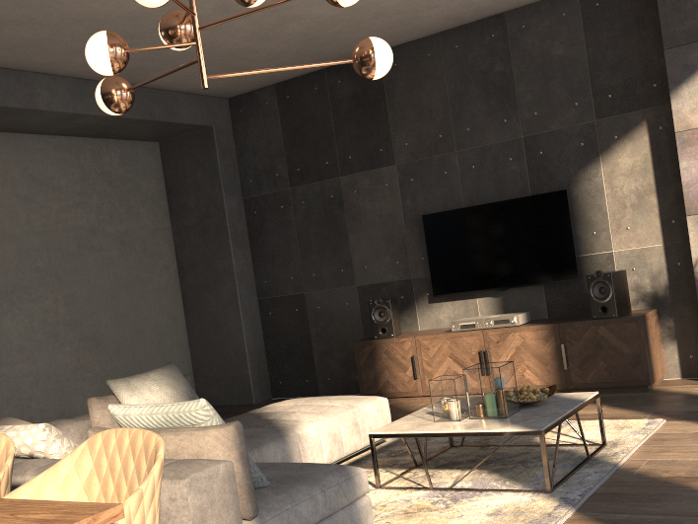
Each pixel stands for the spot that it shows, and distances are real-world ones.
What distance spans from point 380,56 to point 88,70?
375 centimetres

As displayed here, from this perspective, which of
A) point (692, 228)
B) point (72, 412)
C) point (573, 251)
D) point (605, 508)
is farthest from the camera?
point (72, 412)

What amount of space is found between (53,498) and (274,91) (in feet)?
21.5

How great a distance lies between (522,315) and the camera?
691cm

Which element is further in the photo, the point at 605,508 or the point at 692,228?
the point at 692,228

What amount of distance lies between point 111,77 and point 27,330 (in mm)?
3680

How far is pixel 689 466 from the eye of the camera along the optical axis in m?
4.27

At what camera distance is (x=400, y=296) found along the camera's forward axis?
7.89 metres

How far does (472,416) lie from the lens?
451 cm

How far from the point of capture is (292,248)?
846cm

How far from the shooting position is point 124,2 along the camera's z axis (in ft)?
18.1

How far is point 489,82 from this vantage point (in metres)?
7.34

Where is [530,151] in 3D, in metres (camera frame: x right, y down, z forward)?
(1.46, -0.89, 7.20)

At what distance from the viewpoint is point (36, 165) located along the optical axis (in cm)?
751

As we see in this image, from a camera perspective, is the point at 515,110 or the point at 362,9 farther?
the point at 515,110

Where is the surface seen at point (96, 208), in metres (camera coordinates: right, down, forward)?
(-2.36, -0.50, 8.03)

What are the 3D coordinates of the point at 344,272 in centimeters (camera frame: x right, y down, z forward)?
(-4, 10, 818)

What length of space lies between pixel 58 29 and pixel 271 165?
9.97 ft

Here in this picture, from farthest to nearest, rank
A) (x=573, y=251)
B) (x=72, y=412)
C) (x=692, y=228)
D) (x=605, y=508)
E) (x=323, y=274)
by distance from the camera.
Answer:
1. (x=323, y=274)
2. (x=72, y=412)
3. (x=573, y=251)
4. (x=692, y=228)
5. (x=605, y=508)

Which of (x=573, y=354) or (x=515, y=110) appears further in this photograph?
(x=515, y=110)

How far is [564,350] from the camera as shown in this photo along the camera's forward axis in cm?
659

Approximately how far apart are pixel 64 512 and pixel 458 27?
6.42m

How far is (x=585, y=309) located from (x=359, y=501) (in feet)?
12.9
